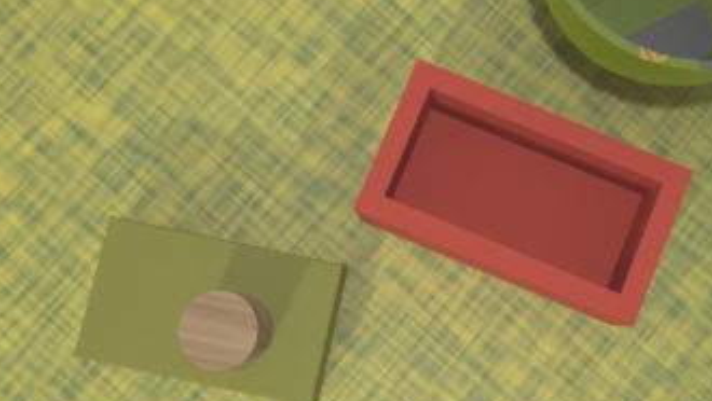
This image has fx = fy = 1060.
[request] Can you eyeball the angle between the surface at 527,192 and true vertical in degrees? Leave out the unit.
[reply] 90
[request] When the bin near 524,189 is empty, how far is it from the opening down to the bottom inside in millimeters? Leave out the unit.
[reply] 30
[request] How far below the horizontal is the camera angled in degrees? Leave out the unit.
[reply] 82
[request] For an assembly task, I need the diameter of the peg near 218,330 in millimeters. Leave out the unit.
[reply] 21
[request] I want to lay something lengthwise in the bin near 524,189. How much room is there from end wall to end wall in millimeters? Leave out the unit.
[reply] 70
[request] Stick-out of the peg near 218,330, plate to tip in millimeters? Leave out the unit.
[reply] 27
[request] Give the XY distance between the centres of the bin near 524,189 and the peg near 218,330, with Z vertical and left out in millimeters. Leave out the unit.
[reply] 90
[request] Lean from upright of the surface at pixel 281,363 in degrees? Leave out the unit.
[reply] 90
